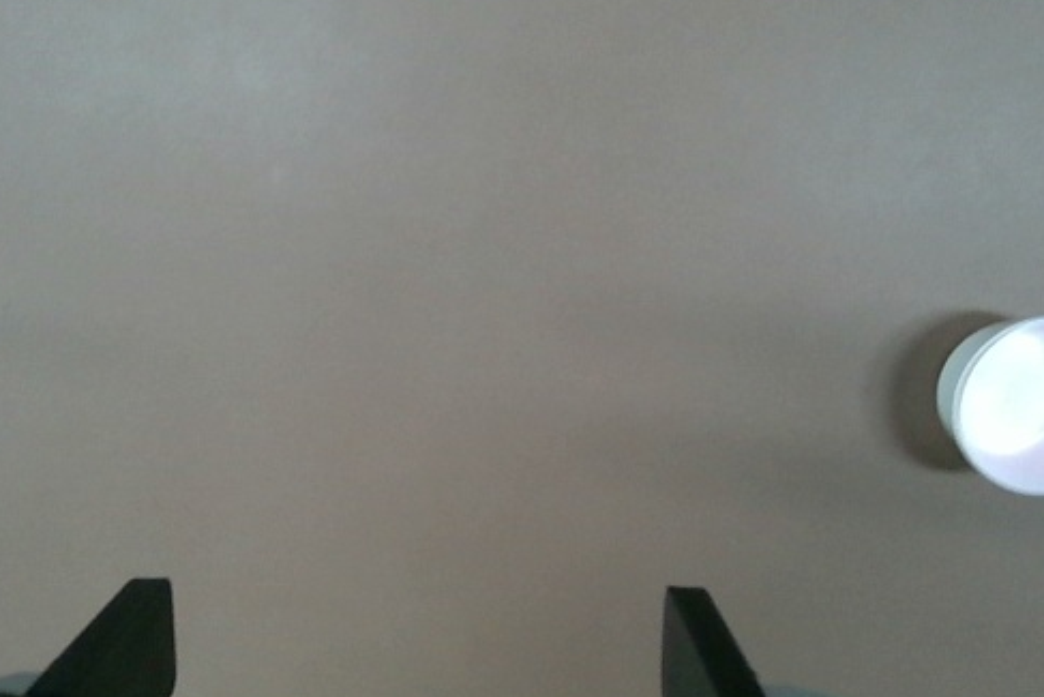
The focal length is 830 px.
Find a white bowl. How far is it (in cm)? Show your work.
Pixel: (1038, 395)
Edge pixels: (1040, 318), (1040, 494)
Size in pixels = 494 - 318 = 176 px
Real size ≈ 11.9 cm
Depth = focal length · real size / size in pixels = 830 · 11.9 / 176 = 56.1 cm
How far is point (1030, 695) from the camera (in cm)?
62.0
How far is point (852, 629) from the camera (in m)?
0.62
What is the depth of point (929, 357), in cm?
58.5
